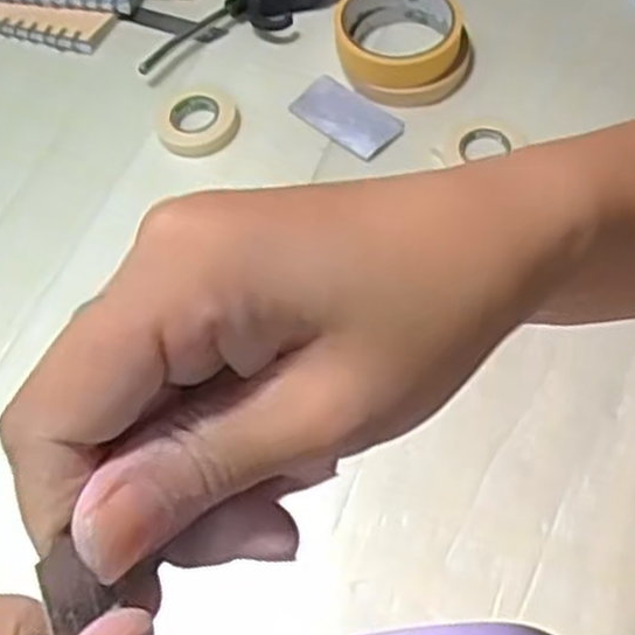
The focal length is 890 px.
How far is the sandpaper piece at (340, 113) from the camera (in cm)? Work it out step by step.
Opposite edges: (304, 90), (389, 145)
Real span ≈ 7.0 cm
Span in pixels = √((389 − 304)² + (145 − 90)²) = 101 px
Depth = focal length × real span / span in pixels = 890 × 7.0 / 101 = 61.7 cm
